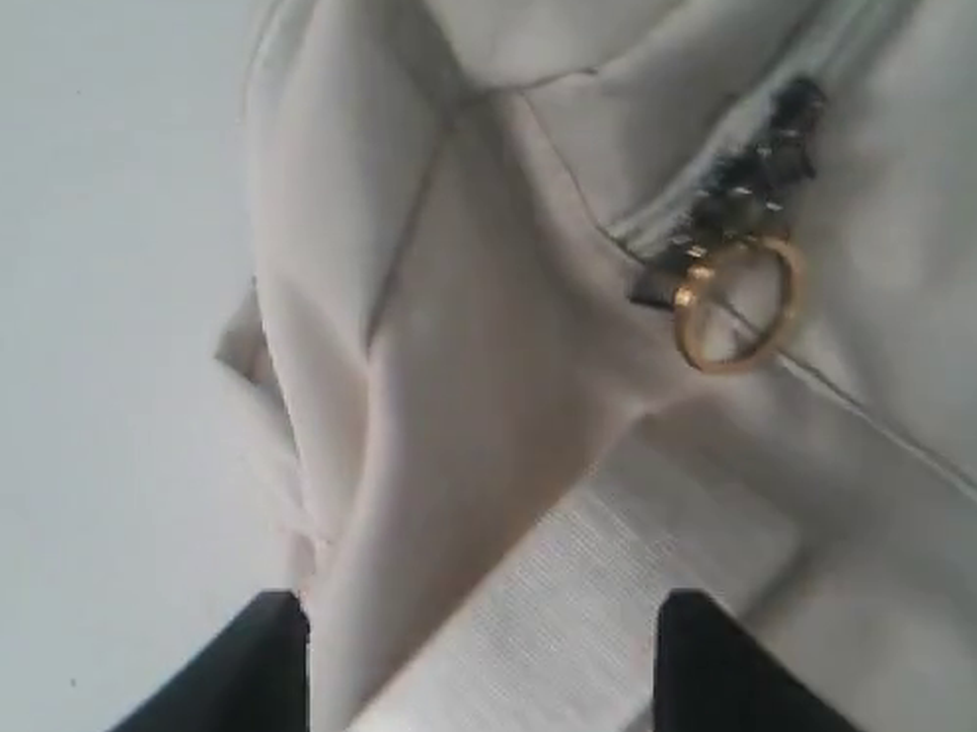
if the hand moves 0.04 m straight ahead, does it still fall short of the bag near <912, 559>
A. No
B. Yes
B
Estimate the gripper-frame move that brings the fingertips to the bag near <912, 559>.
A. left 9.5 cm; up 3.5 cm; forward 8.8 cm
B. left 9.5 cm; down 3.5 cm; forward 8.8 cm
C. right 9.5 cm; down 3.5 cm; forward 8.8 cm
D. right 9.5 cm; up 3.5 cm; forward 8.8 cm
C
